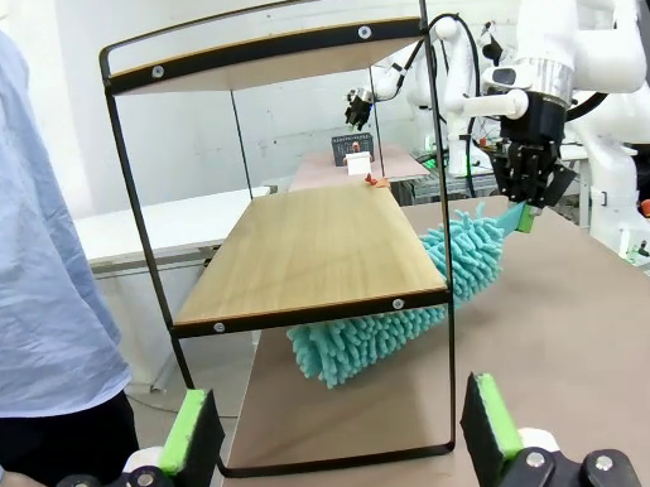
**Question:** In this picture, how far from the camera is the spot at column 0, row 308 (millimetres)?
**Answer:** Approximately 382 millimetres

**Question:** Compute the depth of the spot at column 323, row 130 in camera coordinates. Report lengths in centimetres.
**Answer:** Approximately 341.5 centimetres

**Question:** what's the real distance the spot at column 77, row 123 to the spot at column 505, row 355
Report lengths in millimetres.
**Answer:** Approximately 1839 millimetres

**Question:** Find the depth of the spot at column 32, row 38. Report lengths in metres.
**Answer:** Approximately 1.490 metres

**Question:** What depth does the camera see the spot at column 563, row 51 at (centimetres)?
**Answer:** Approximately 47.6 centimetres

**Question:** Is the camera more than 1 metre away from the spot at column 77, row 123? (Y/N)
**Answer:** Y

